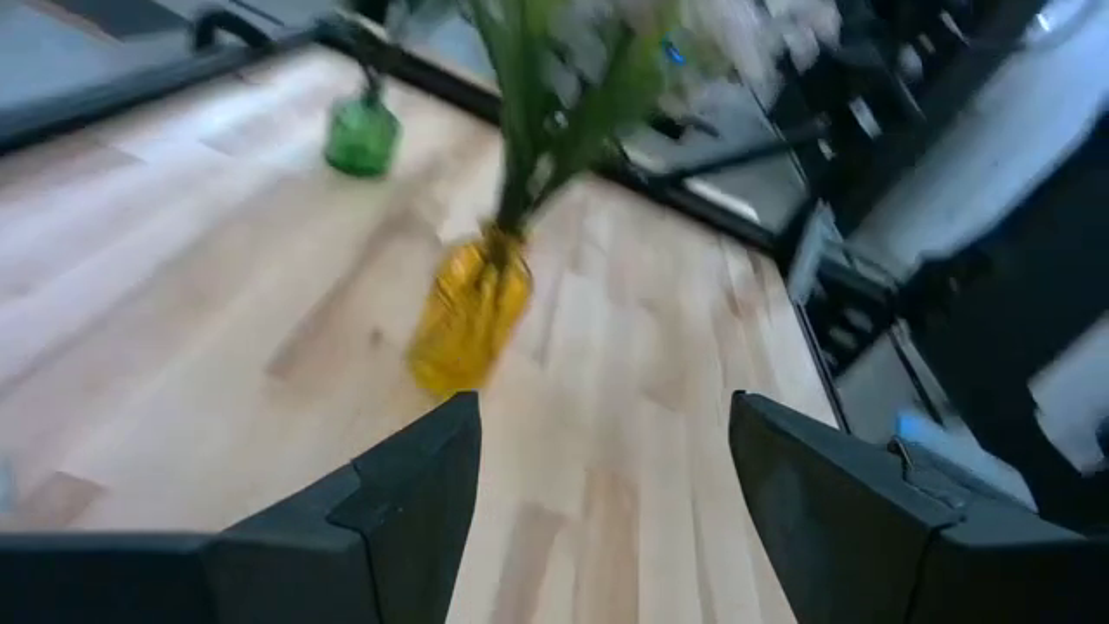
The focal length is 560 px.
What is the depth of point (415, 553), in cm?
7.1
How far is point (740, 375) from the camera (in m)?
0.574
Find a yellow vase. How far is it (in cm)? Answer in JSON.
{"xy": [465, 321], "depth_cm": 35.1}
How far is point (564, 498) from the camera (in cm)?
37.4
